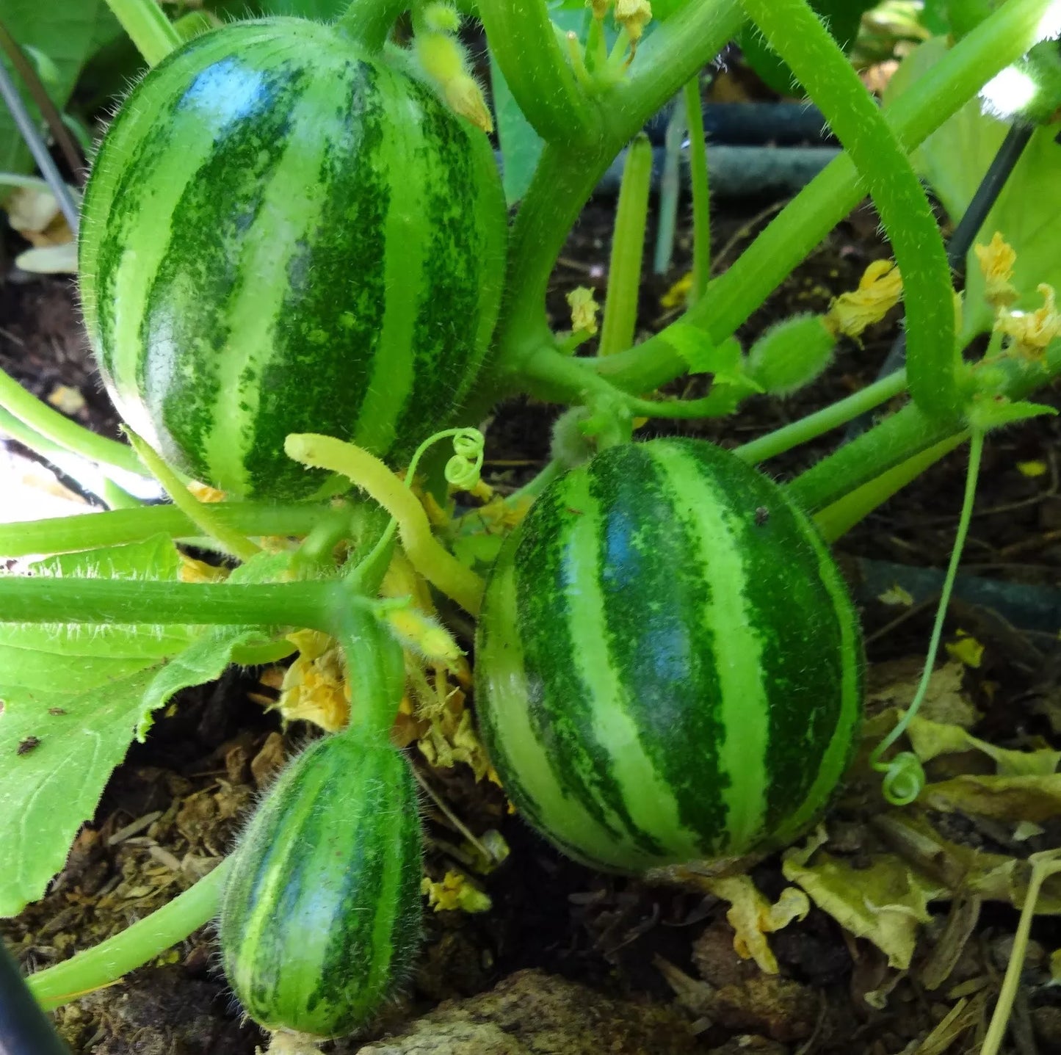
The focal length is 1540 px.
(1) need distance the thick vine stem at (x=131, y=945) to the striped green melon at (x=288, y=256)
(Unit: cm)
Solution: ~14.6cm.
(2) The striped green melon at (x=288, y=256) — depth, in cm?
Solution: ~29.7cm.
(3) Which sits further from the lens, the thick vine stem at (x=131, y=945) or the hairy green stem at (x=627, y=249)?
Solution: The hairy green stem.
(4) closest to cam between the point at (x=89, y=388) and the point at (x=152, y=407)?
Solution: The point at (x=152, y=407).
